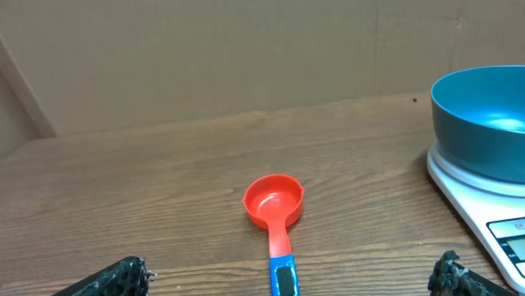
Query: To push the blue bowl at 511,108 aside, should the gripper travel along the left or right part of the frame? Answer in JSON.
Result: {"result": "right"}
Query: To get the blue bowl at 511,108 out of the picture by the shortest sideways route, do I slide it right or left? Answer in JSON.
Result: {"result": "right"}
